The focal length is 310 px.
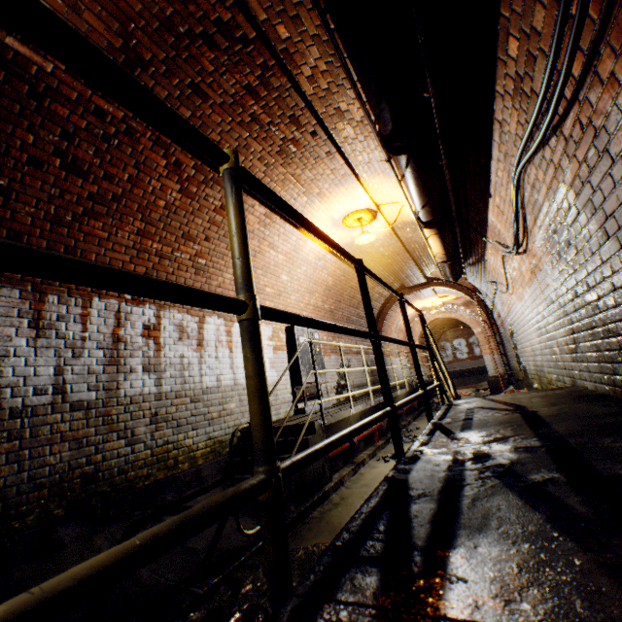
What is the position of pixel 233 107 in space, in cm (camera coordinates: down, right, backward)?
(-237, -90, -362)

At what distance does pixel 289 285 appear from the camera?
712cm

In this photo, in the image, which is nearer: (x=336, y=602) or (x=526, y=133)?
(x=336, y=602)

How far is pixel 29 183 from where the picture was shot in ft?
9.94

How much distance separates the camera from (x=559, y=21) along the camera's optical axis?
1.42 meters

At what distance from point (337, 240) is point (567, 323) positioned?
5065mm

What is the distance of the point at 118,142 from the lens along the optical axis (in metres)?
3.43

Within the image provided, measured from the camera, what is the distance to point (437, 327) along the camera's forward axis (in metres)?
27.5

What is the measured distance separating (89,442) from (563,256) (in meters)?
4.84

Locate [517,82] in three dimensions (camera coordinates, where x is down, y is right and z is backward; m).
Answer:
(-1.58, 1.43, -2.15)

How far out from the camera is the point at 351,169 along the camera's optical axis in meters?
5.11

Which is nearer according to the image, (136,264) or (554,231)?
(554,231)

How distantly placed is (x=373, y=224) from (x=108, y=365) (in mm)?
5627

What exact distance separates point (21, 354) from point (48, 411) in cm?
60

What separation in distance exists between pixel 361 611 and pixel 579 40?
7.38ft

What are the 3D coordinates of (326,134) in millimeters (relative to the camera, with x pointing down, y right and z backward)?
(-2415, 206, -4258)

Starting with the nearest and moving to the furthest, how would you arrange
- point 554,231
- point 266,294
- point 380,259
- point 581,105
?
point 581,105 < point 554,231 < point 266,294 < point 380,259

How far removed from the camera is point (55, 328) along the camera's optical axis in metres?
3.21

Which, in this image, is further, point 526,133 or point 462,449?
point 526,133

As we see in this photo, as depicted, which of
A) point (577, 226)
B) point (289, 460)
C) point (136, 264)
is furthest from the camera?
point (136, 264)

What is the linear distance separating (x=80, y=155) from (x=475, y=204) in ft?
16.8

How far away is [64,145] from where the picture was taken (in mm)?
3127

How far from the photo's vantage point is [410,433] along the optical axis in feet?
25.1
